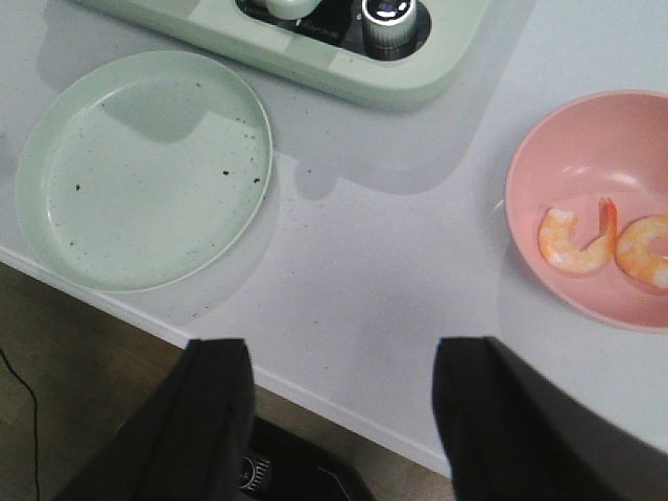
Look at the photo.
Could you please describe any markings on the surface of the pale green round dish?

It has small dark specks scattered over its surface.

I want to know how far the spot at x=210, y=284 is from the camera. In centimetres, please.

~35.0 cm

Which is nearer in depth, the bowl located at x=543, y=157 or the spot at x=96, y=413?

the bowl located at x=543, y=157

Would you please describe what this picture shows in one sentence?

A robot's dark gripper fingers reach over a white table holding a pale green plate, a pink bowl with shrimp in it, and part of a light green appliance with a knob.

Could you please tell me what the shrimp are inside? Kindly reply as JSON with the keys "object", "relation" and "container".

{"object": "shrimp", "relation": "in", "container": "pink bowl"}

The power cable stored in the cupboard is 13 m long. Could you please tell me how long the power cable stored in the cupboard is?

It is 13 m long.

